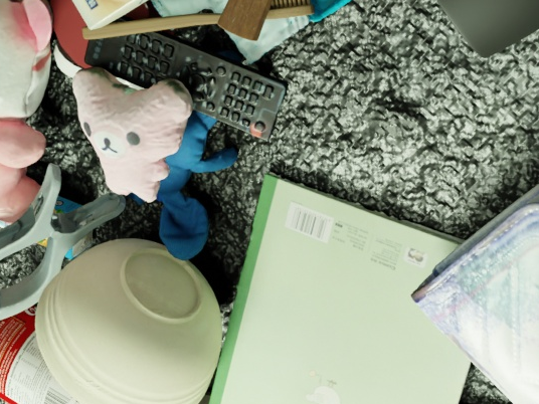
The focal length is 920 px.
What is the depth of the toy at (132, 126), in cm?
65.8
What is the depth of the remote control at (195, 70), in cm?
66.1
